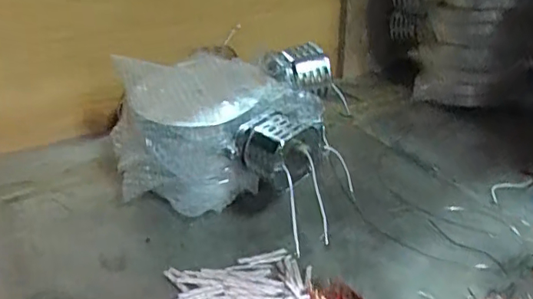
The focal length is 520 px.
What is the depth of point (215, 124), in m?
0.42
